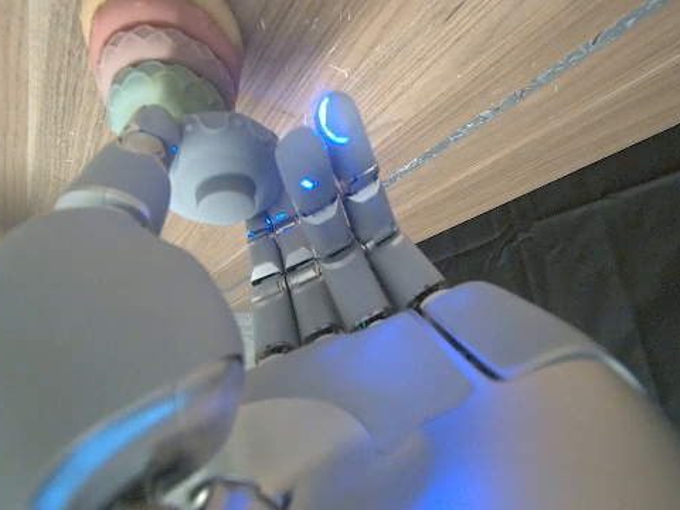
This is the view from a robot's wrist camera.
how far away is the spot at (220, 91) from the camera in this shot
7.1 inches

Which is further into the scene, the spot at (298, 329) or the spot at (397, 104)?
the spot at (397, 104)

From the camera's viewpoint, is the spot at (245, 80) closer in than the spot at (262, 169)? Return a boolean.
false

depth check: the spot at (602, 203) vs the spot at (38, 37), which is farther
the spot at (602, 203)

Could you tell me how far apart the spot at (397, 104) and the spot at (38, 37) really are?
10.3 inches

